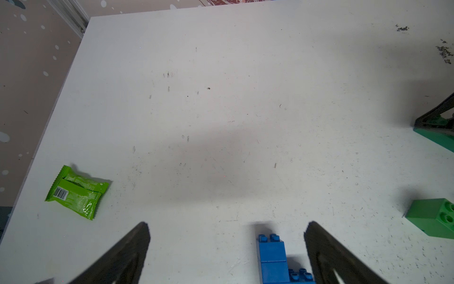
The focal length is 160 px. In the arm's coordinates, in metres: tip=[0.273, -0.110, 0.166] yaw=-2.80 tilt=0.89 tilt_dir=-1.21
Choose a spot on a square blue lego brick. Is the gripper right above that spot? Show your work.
Square blue lego brick: at (275, 270)
Where the gripper would land: (228, 221)
Offset right in the picture ≈ 0.055 m
Offset up in the picture ≈ -0.048 m
Picture right, in the arm's axes = (cos(yaw), sin(yaw)) = (cos(-2.80), sin(-2.80)) = (-0.942, -0.335)
Picture up, in the arm's axes = (-sin(yaw), cos(yaw)) = (0.335, -0.942)
Move = offset right · picture right + offset up · picture up = 0.055 · (-0.942, -0.335) + (-0.048) · (0.335, -0.942) = (-0.068, 0.027) m
Target = tip + move = (0.273, -0.110) + (-0.068, 0.027) = (0.205, -0.083) m
Distance to move = √((-0.068)² + 0.027²) = 0.073 m
Lined up (within 0.02 m)? 0.073 ≥ 0.02, so no
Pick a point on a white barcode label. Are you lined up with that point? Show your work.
White barcode label: at (60, 193)
Where the gripper would land: (228, 221)
Offset right in the picture ≈ -0.261 m
Offset up in the picture ≈ 0.036 m
Picture right, in the arm's axes = (cos(yaw), sin(yaw)) = (cos(-2.80), sin(-2.80)) = (-0.942, -0.335)
Picture up, in the arm's axes = (-sin(yaw), cos(yaw)) = (0.335, -0.942)
Move = offset right · picture right + offset up · picture up = -0.261 · (-0.942, -0.335) + 0.036 · (0.335, -0.942) = (0.258, 0.054) m
Target = tip + move = (0.273, -0.110) + (0.258, 0.054) = (0.531, -0.056) m
Distance to move = √(0.258² + 0.054²) = 0.264 m
Lined up (within 0.02 m)? 0.264 ≥ 0.02, so no
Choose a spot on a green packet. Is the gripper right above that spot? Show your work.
Green packet: at (76, 191)
Where the gripper would land: (228, 221)
Offset right in the picture ≈ -0.237 m
Offset up in the picture ≈ 0.039 m
Picture right, in the arm's axes = (cos(yaw), sin(yaw)) = (cos(-2.80), sin(-2.80)) = (-0.942, -0.335)
Picture up, in the arm's axes = (-sin(yaw), cos(yaw)) = (0.335, -0.942)
Move = offset right · picture right + offset up · picture up = -0.237 · (-0.942, -0.335) + 0.039 · (0.335, -0.942) = (0.236, 0.043) m
Target = tip + move = (0.273, -0.110) + (0.236, 0.043) = (0.509, -0.067) m
Distance to move = √(0.236² + 0.043²) = 0.240 m
Lined up (within 0.02 m)? 0.240 ≥ 0.02, so no
